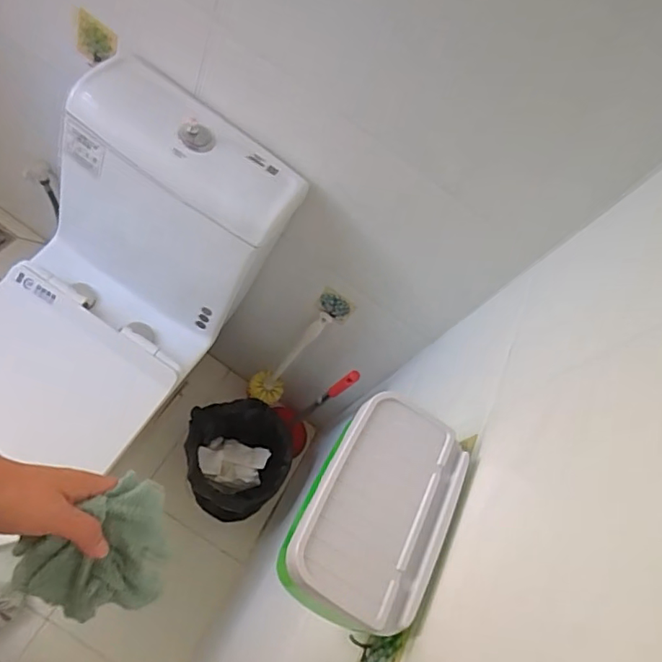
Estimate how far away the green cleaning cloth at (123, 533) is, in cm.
43.1
